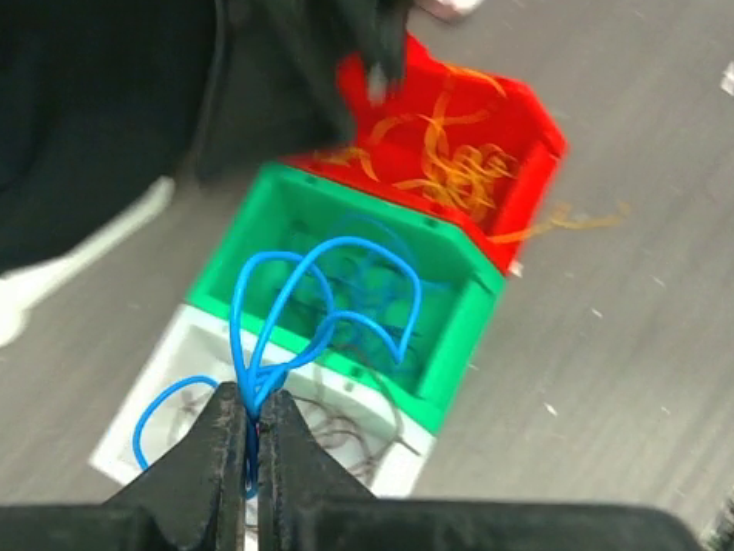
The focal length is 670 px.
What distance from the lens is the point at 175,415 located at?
465 millimetres

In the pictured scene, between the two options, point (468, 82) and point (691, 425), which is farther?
point (468, 82)

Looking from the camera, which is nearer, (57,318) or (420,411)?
(420,411)

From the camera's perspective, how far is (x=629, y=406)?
47.2cm

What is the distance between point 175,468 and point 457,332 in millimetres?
375

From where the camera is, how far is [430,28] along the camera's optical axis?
2.018ft

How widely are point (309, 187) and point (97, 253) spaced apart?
0.201 metres

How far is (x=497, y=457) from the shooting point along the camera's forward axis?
1.509 ft

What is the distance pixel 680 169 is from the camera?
1.791 ft

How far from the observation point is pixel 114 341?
1.651 ft

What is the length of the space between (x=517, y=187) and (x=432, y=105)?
9.3 centimetres

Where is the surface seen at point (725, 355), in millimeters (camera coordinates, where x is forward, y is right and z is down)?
(485, 236, 55)

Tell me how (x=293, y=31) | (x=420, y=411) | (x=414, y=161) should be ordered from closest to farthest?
(x=293, y=31) → (x=420, y=411) → (x=414, y=161)

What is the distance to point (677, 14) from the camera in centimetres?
60.6

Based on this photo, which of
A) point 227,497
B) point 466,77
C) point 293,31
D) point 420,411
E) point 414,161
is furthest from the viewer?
point 414,161

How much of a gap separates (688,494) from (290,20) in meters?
0.387

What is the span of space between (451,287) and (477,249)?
0.156 ft

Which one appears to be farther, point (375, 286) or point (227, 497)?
point (375, 286)

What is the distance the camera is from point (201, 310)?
428 mm

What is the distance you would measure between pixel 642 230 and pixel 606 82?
13.4cm

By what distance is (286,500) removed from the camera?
0.261ft

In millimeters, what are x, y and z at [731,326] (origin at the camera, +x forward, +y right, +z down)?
(493, 244, 36)

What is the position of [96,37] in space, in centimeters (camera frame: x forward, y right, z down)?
(45.2, -18.9, -16.7)
